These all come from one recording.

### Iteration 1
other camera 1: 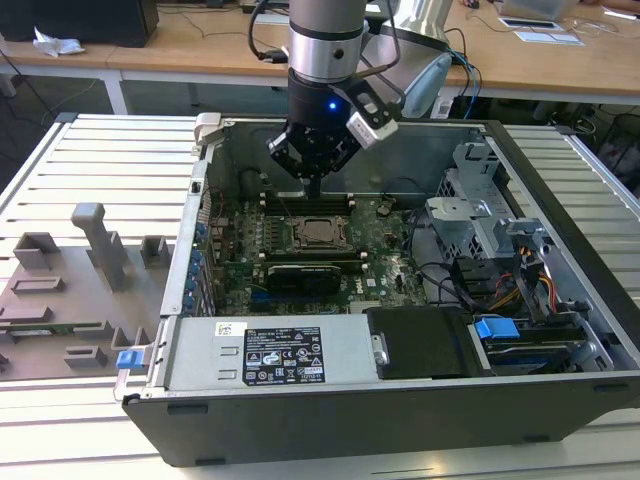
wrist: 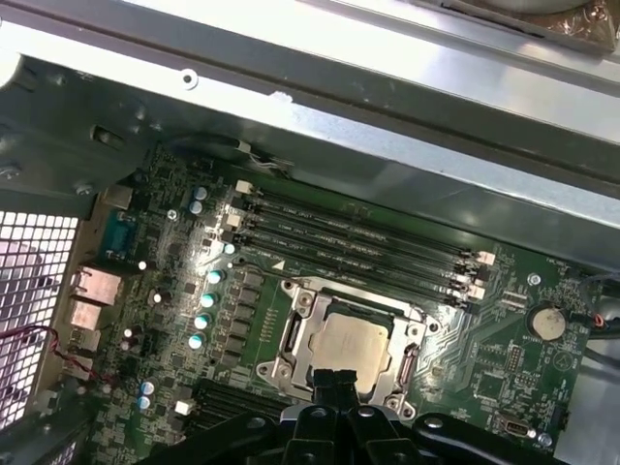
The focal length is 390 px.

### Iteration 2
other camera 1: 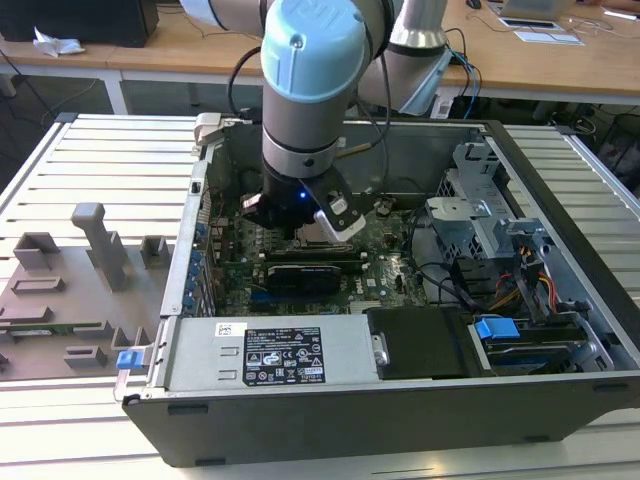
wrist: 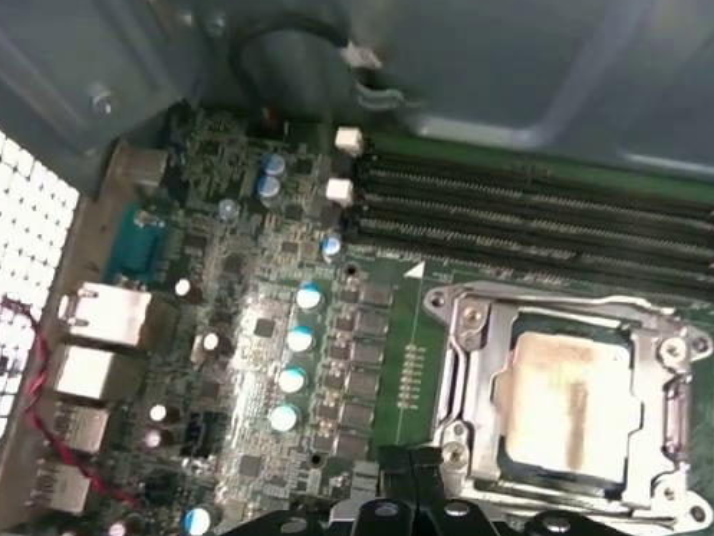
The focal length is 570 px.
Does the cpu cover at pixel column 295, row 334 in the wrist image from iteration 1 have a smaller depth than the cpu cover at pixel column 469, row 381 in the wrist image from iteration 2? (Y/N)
N
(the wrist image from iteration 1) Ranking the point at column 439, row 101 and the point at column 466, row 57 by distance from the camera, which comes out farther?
the point at column 466, row 57
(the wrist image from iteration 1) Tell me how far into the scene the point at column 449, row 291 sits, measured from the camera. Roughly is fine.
~9 in
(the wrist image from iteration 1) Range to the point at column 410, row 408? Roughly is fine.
~9 in
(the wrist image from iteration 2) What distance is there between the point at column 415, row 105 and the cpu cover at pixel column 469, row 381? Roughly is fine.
~4 in
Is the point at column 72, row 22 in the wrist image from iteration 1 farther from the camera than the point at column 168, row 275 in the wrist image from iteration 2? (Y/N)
N
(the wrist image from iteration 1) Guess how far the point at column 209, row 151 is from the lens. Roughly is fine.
~9 in
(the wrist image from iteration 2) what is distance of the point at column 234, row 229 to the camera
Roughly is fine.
~8 in
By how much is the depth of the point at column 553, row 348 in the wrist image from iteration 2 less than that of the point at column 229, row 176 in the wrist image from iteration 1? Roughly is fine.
2 in
